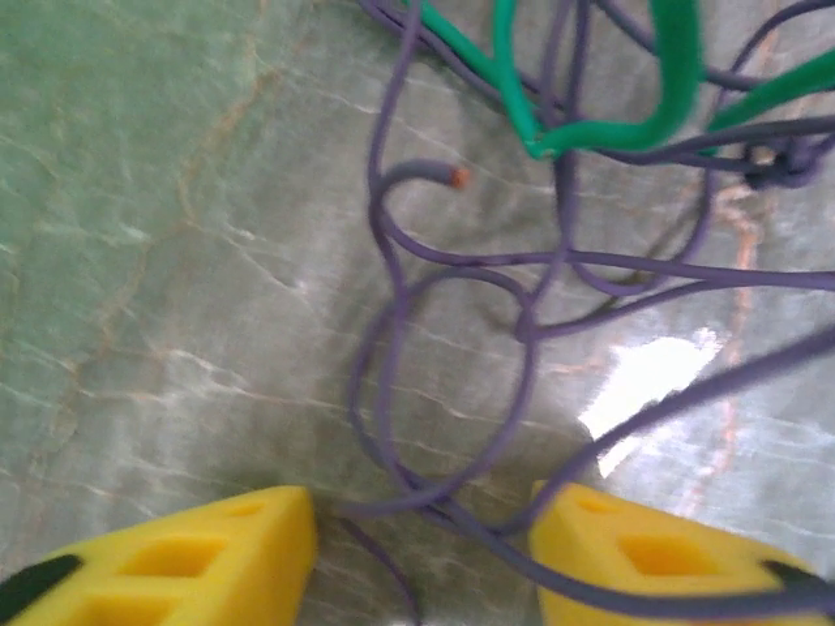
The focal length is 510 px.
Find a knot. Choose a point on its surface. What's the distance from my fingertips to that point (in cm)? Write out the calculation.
Where the fingertips would meet: at (417, 504), depth ≈ 9.4 cm
Knot: at (792, 168), depth ≈ 9.0 cm
Forward = object depth − fingertip depth = 9.0 − 9.4 = -0.4 cm
Right of the fingertips ≈ 6.7 cm
Down from the fingertips ≈ -6.1 cm
Total distance = √(forward² + right² + down²) = √((-0.4)² + 6.7² + (-6.1)²) = 9.1 cm
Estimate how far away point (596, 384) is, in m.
0.094
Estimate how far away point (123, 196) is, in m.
0.090
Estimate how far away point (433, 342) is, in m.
0.093
